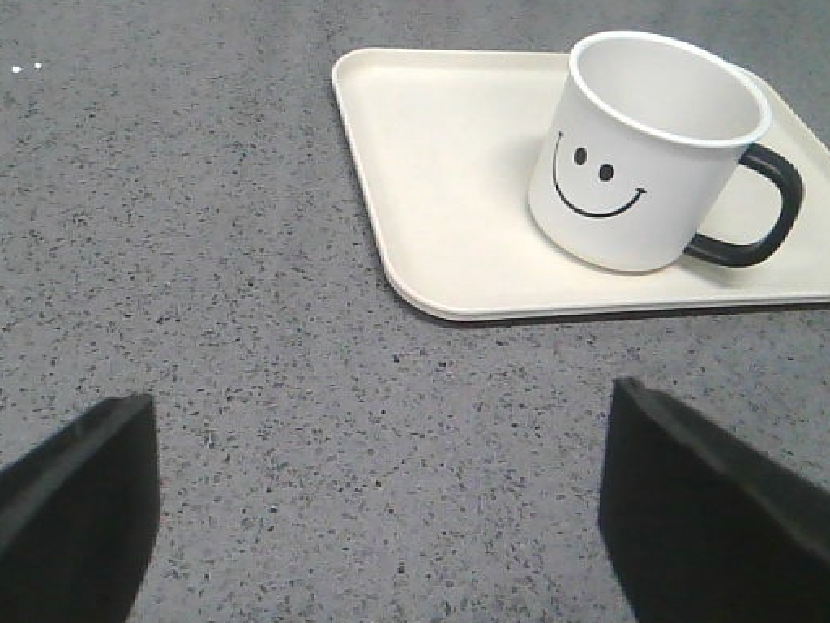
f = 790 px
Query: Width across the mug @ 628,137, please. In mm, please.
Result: 115 millimetres
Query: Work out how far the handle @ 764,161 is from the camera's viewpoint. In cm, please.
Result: 36 centimetres
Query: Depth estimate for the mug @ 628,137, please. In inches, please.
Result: 13 inches
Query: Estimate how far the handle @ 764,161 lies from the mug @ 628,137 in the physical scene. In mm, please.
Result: 66 millimetres
